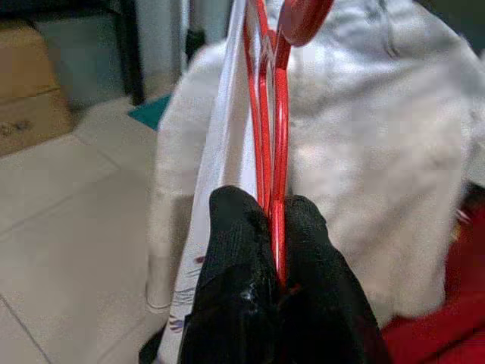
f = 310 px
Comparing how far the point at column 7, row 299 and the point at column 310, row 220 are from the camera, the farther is the point at column 7, row 299.
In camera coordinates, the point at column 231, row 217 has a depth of 0.074 m.
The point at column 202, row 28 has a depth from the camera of 0.386 m.
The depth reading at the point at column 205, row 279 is 0.062 m.
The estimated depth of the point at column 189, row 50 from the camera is 0.392 m.
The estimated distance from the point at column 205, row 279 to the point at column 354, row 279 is 0.032 m.
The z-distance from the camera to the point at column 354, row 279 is 0.065 m.
